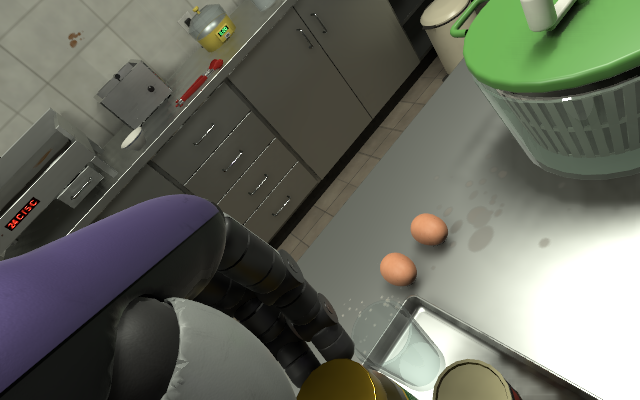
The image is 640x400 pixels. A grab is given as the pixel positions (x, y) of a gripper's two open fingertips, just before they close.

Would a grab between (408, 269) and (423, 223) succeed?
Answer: No

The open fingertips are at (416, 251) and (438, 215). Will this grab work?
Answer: Yes

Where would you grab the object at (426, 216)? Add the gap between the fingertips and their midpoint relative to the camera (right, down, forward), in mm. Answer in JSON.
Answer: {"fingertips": [[427, 262], [440, 210]], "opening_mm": 83, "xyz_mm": [157, 49, 571]}

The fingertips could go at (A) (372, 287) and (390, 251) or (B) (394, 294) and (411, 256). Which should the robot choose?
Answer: B

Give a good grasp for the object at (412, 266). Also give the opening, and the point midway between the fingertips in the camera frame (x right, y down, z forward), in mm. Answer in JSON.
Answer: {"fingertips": [[385, 291], [420, 259]], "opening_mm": 64, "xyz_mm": [113, 102, 561]}

